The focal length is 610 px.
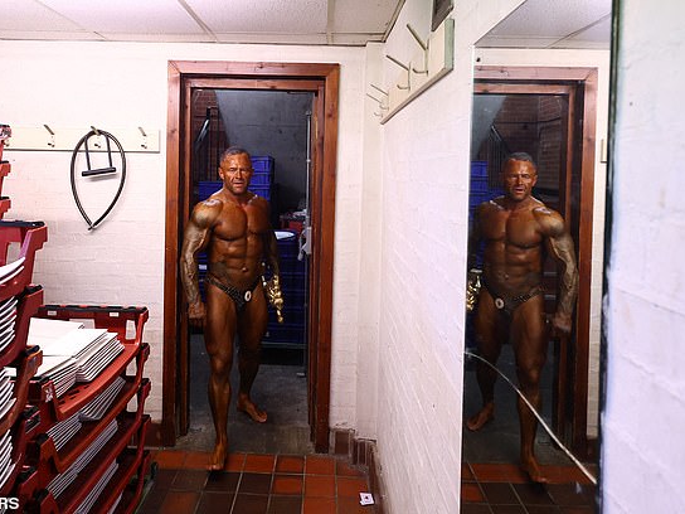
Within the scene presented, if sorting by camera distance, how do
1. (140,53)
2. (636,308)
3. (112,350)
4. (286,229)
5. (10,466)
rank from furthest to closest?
(286,229) > (140,53) > (112,350) > (10,466) > (636,308)

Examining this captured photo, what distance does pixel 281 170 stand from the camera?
6288 mm

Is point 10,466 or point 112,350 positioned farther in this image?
point 112,350

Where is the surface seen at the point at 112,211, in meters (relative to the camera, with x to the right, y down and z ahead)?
(-1.38, -0.28, 3.64)

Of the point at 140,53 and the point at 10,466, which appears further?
the point at 140,53

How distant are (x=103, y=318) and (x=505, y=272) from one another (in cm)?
203

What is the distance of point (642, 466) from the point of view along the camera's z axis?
70cm

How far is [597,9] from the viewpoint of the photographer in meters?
0.79

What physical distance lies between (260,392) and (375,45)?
265cm

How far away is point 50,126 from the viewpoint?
11.7 feet

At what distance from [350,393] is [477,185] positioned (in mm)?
2623

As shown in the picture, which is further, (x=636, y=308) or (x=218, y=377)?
(x=218, y=377)

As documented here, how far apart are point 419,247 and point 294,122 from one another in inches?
170

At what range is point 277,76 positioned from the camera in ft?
11.7

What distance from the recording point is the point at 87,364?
217cm

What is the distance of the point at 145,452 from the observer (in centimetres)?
288

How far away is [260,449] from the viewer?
12.4 feet

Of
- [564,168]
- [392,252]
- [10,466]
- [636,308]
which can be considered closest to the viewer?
[636,308]

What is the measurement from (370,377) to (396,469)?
1049 millimetres

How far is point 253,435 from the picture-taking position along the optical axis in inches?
155

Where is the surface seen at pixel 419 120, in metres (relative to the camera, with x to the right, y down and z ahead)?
(0.27, -0.48, 2.14)

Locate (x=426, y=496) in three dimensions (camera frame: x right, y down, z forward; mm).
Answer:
(258, 741, 1895)

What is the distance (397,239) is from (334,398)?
4.61 feet
